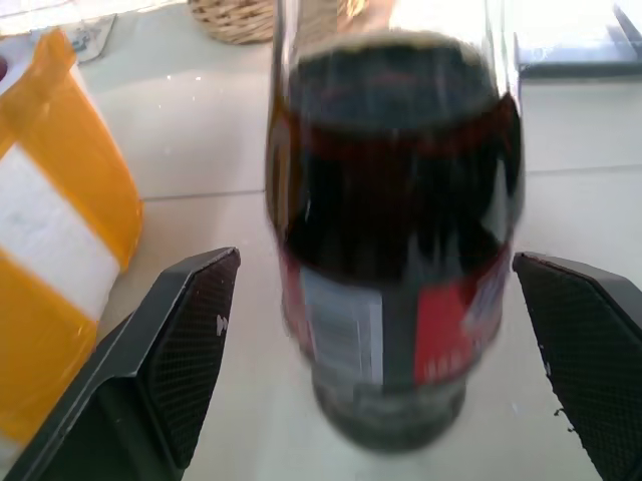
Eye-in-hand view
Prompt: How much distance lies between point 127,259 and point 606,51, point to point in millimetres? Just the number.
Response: 366

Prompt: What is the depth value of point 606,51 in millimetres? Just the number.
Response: 296

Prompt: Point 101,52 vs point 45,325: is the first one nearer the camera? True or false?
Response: False.

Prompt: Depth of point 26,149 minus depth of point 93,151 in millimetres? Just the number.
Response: -40

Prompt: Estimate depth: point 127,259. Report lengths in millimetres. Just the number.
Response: 215

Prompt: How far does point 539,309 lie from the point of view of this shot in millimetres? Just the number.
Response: 89

